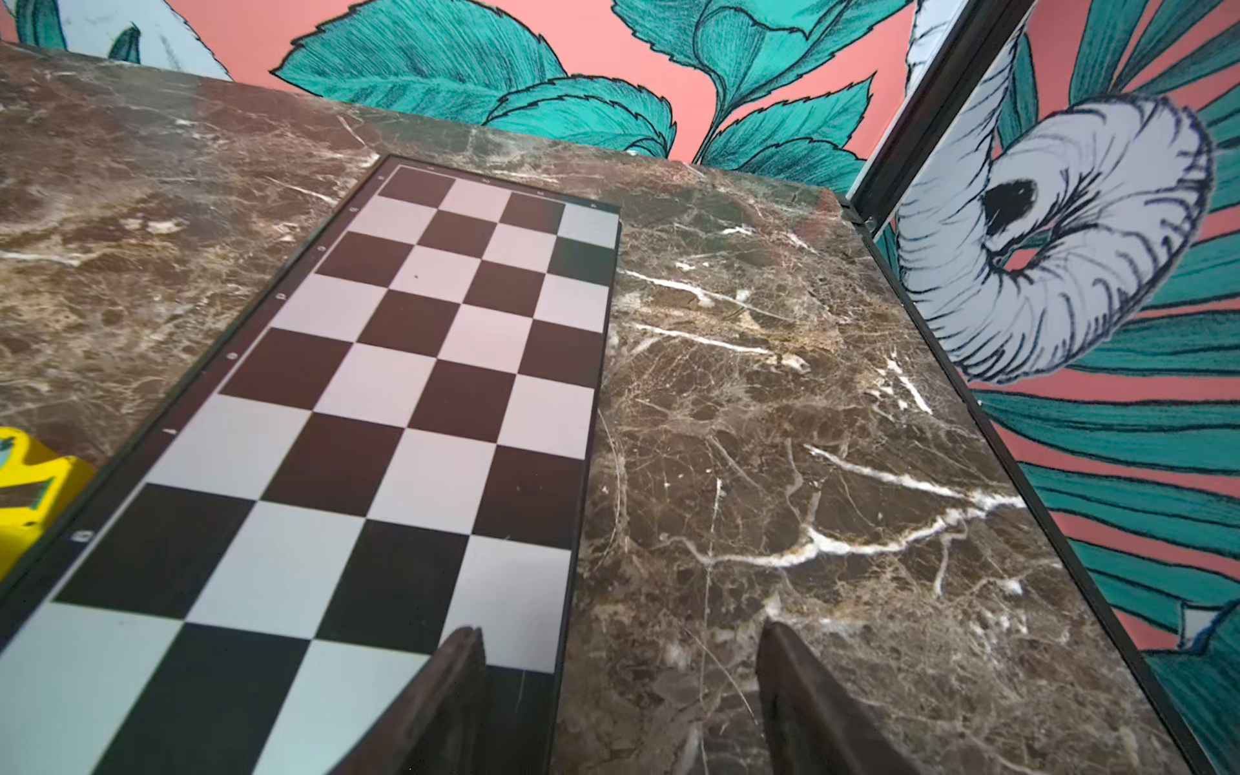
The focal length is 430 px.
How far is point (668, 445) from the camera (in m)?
0.203
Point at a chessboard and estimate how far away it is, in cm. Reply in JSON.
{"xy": [415, 375], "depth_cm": 16.6}
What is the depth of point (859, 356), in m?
0.267
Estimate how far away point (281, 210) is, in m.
0.251
